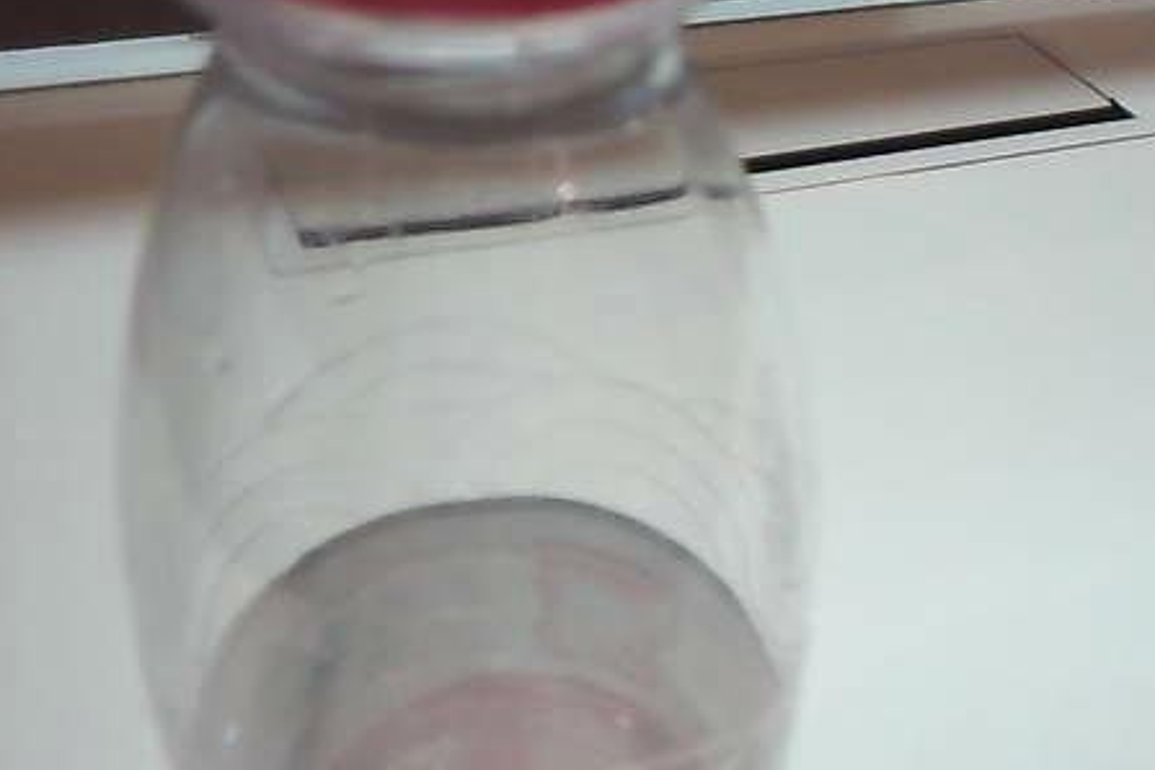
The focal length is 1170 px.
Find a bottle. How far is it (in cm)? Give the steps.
Pixel: (461, 448)
Endpoints: (122, 501), (802, 501)
Span in pixels = 802 - 122 = 680 px
True span ≈ 19.1 cm
Distance = focal length * true span / span in pixels = 1170 * 19.1 / 680 = 32.9 cm
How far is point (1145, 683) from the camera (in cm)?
30.5
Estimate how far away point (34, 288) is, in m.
0.390
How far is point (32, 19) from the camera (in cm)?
46.8
